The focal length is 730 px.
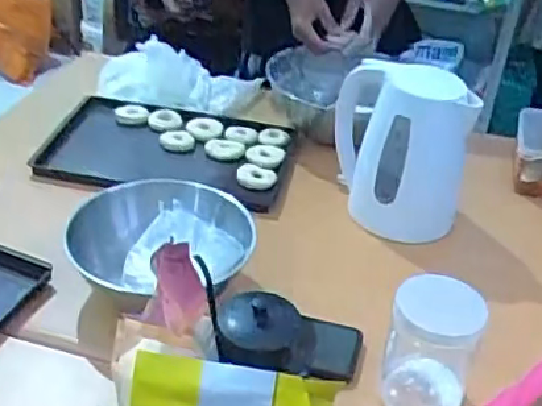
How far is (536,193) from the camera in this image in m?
1.161

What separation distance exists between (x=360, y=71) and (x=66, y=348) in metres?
0.539

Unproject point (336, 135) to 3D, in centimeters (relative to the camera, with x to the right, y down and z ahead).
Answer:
(10.3, -10.7, 114.8)

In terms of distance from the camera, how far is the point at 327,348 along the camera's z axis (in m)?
0.763

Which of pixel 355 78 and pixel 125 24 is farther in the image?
pixel 125 24

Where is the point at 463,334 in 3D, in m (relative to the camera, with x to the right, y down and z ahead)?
(0.183, 0.125, 0.695)

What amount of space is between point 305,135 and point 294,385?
0.728 meters

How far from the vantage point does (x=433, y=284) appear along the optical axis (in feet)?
2.449

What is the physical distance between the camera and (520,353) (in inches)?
38.05

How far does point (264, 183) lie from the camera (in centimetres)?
112.5

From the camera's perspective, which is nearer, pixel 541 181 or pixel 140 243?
pixel 140 243

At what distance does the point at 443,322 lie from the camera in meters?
0.702

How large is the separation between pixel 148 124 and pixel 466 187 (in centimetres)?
55.7

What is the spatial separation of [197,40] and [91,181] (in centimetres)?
112.5

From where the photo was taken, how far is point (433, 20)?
274.8cm

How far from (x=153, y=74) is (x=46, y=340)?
0.624 m

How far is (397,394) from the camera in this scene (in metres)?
0.796

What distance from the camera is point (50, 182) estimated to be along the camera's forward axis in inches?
42.63

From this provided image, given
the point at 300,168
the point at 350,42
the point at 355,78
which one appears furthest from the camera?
the point at 350,42

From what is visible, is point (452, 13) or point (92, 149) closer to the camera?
point (92, 149)

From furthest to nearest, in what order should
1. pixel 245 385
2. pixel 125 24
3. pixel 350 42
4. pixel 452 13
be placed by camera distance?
pixel 452 13
pixel 125 24
pixel 350 42
pixel 245 385

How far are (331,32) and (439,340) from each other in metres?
0.710

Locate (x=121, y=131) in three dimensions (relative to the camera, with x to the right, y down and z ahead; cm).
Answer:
(-24.9, -12.0, 122.6)
